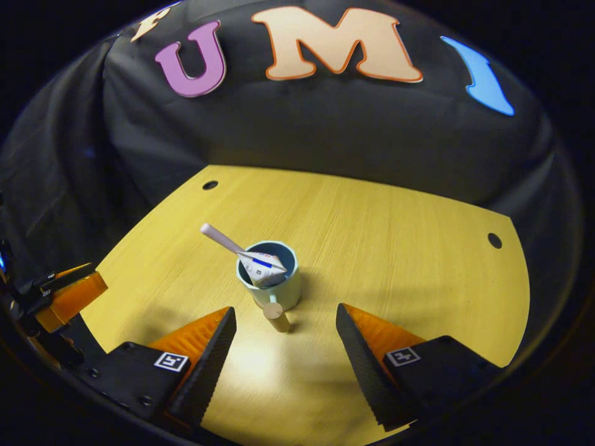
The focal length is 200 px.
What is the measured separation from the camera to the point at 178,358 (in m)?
0.056

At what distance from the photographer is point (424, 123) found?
0.304m

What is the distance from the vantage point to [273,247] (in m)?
0.240

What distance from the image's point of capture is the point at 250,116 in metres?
0.423

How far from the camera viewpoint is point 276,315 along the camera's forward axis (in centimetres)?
17.0

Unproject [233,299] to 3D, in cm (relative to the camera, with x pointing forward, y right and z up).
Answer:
(28.3, -9.9, -13.7)

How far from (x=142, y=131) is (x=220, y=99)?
38.4 cm

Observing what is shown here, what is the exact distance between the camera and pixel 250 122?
442 mm

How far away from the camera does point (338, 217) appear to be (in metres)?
0.404

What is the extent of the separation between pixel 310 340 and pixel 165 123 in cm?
77.2

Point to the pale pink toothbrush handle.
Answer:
[218,238]

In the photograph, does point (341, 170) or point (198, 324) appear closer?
point (198, 324)

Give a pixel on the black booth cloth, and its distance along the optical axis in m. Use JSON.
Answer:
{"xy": [320, 124], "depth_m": 0.399}

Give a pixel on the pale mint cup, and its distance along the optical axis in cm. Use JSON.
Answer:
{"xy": [277, 291], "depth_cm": 20.5}

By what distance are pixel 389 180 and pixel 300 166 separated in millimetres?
236

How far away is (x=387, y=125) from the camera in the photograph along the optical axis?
34.6cm

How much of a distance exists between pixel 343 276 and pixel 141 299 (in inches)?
15.13

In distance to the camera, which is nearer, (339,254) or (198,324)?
(198,324)

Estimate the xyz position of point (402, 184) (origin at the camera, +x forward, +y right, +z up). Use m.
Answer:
(0.447, 0.265, 0.111)

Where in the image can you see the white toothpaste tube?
[261,263]

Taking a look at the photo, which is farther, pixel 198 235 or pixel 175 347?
pixel 198 235
